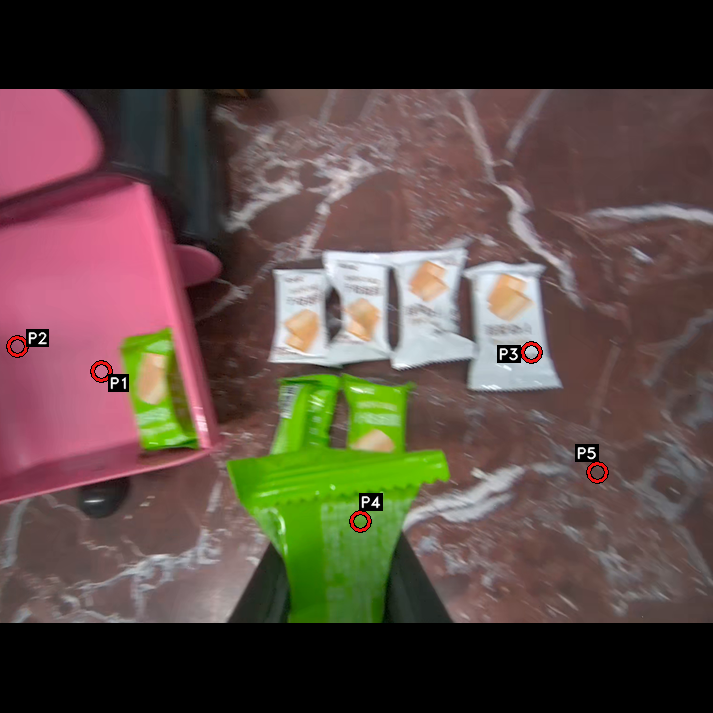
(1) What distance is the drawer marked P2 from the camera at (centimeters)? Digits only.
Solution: 21.6
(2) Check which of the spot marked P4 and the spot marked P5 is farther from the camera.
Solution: spot marked P5
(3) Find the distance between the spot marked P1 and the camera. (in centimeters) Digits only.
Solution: 21.6
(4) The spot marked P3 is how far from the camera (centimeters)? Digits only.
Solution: 22.5
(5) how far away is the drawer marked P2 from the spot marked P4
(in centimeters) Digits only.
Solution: 29.3
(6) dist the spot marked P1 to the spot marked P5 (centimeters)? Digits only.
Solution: 34.7
